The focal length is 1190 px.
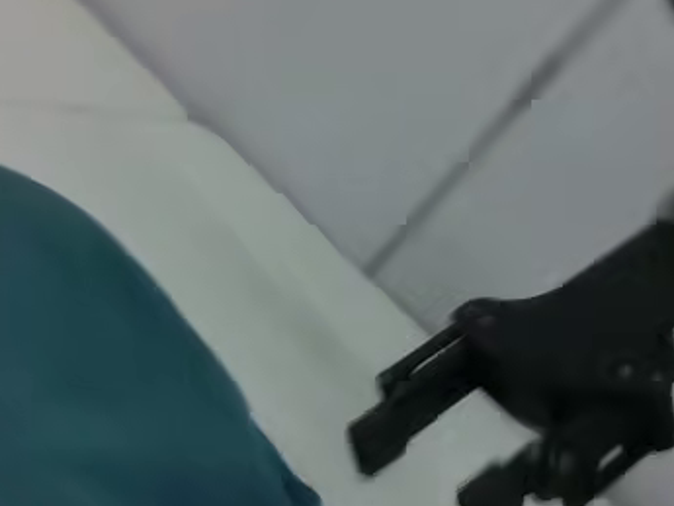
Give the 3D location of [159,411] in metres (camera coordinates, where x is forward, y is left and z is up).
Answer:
(0.384, 0.058, -0.052)

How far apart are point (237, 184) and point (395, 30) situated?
15.5cm

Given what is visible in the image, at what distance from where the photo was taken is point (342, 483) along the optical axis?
1.868ft

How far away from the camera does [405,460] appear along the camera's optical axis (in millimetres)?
644

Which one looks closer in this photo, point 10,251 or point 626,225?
point 10,251

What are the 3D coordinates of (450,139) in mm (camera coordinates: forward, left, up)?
(844, -79, 79)

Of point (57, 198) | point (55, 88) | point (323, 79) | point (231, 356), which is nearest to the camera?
point (57, 198)

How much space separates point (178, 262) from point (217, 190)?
0.151 meters

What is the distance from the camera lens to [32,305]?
0.372 metres

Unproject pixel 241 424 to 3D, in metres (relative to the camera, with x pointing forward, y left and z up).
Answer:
(0.413, 0.033, -0.060)

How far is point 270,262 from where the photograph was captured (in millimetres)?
753

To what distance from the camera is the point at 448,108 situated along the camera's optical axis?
0.843m

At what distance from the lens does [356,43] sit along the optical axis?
0.862m

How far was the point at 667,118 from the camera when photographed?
0.795m

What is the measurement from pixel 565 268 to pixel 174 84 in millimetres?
324

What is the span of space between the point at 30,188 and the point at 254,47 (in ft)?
1.608

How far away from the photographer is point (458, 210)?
33.39 inches

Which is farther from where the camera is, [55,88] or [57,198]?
[55,88]

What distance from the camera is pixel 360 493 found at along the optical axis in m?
0.573

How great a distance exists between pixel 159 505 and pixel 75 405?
0.129 feet

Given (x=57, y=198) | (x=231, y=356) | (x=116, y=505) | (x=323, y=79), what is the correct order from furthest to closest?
(x=323, y=79), (x=231, y=356), (x=57, y=198), (x=116, y=505)

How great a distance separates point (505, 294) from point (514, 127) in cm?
11.5

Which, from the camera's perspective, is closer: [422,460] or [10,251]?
[10,251]
